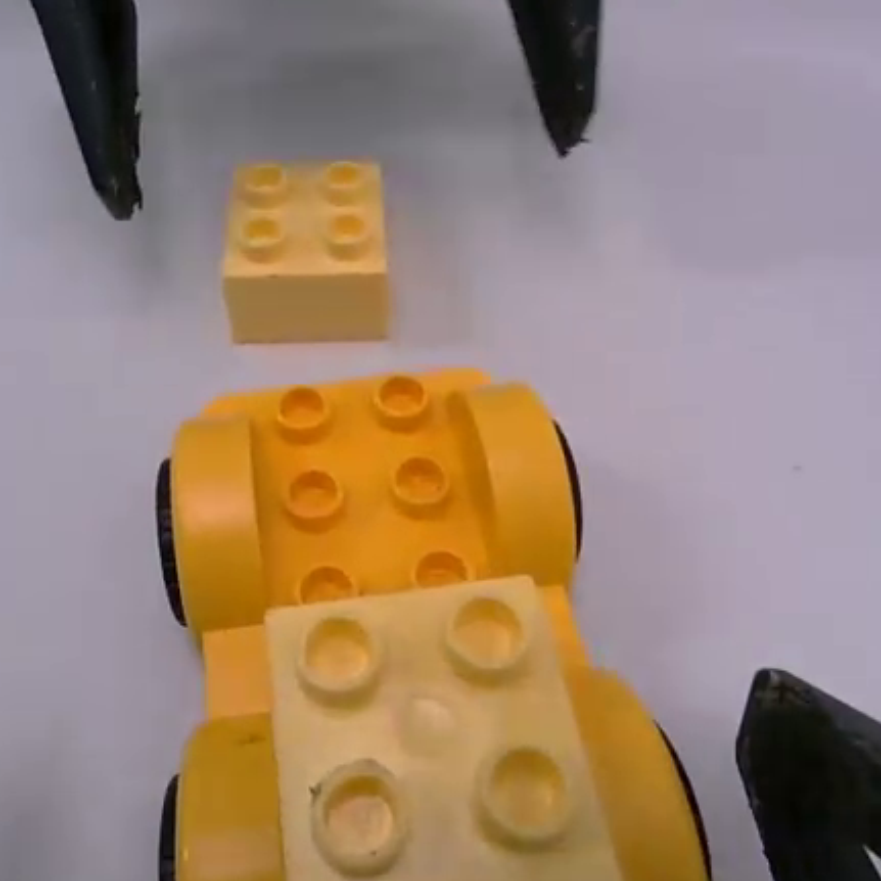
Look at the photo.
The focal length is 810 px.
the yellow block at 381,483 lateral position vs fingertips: right by 0.2 in
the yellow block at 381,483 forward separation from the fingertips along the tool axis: 1.4 in
